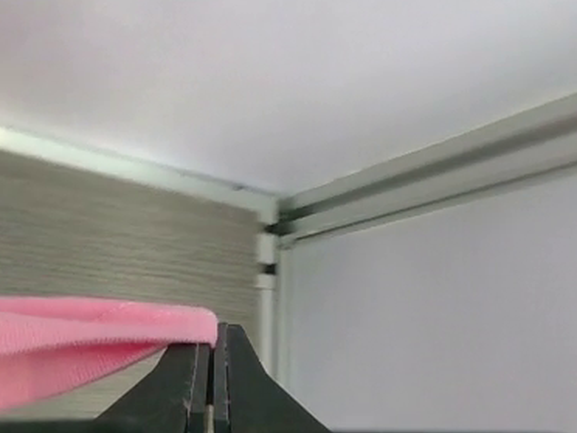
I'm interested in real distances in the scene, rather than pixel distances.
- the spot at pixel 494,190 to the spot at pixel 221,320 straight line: 179 mm.
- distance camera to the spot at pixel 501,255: 346 mm.
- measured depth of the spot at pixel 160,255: 363 mm.
